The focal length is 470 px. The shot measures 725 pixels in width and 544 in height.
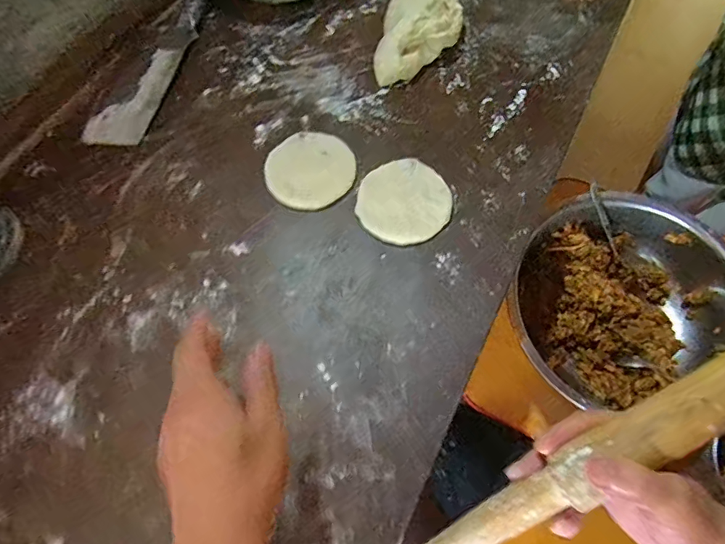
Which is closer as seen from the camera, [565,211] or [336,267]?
[336,267]

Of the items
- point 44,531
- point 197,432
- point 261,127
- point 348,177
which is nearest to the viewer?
point 197,432

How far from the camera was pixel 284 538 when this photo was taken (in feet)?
1.24

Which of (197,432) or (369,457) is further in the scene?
(369,457)

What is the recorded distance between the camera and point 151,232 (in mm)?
518

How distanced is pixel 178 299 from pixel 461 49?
0.47 meters

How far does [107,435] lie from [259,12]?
1.915 ft

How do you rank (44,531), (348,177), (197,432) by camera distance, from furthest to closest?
(348,177) → (44,531) → (197,432)

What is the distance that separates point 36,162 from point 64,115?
0.07m

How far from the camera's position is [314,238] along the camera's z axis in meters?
0.50

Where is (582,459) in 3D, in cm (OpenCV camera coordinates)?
(13.8, 11.7, 28.4)

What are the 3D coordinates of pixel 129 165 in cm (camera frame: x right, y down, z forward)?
(-26.8, -12.3, 56.6)

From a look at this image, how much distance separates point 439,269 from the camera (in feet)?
1.55

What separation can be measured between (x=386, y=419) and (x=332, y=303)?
12.5 centimetres

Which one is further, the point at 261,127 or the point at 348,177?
the point at 261,127

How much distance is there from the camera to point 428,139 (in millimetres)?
550

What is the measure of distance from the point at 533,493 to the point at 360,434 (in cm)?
15.8

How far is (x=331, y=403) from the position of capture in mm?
423

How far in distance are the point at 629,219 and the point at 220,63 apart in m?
0.58

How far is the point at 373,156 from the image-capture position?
1.784ft

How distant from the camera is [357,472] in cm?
39.5

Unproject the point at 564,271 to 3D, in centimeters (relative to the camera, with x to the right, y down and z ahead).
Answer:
(27.0, -0.1, 60.8)

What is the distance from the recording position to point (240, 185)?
0.55m
